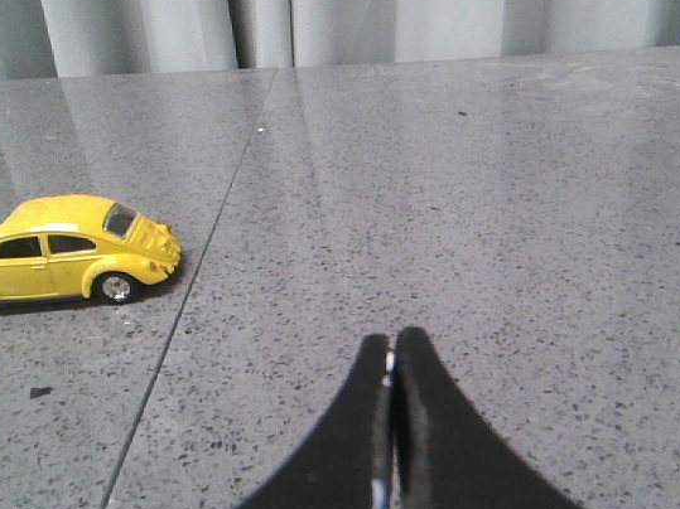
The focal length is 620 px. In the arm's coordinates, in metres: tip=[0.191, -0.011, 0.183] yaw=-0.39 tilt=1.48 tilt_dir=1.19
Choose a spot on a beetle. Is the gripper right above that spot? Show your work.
Beetle: at (76, 251)
Spot straight below the gripper: below the image
Gap right in the image: about -0.145 m
Gap up in the image: about 0.144 m
Image right, in the arm's axes = (cos(yaw), sin(yaw)) = (cos(-0.39), sin(-0.39)) = (0.925, -0.380)
Image up, in the arm's axes = (-sin(yaw), cos(yaw)) = (0.380, 0.925)
Move = gap right * image right + gap up * image up = -0.145 * (0.925, -0.380) + 0.144 * (0.380, 0.925) = (-0.079, 0.188) m
Goal = tip + move = (0.191, -0.011) + (-0.079, 0.188) = (0.112, 0.177) m
Length of the move = sqrt((-0.079)^2 + 0.188^2) = 0.204 m
Lined up (within 0.02 m)? 0.204 >= 0.02, so no
